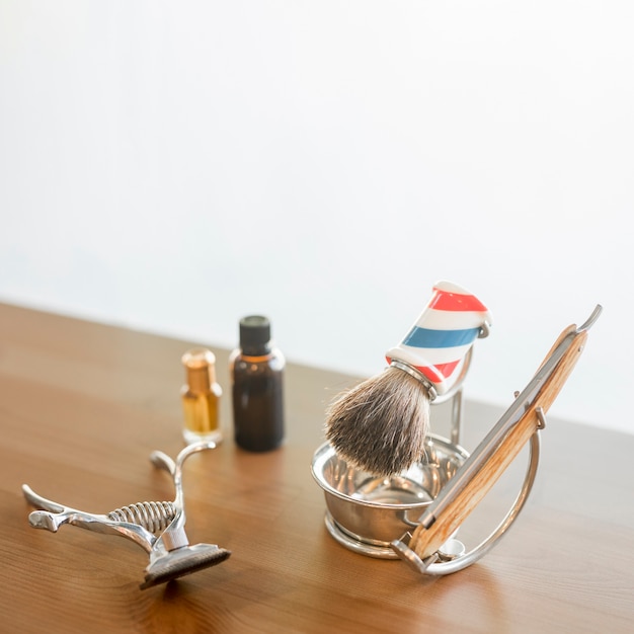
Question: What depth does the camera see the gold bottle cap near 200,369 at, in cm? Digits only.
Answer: 78.5

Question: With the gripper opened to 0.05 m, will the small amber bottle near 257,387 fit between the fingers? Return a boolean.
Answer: True

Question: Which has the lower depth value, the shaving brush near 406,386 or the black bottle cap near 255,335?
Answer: shaving brush

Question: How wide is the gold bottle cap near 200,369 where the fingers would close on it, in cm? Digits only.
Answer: 1.7

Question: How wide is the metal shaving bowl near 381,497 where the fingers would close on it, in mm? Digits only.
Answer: 84

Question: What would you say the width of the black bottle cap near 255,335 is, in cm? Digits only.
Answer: 1.7

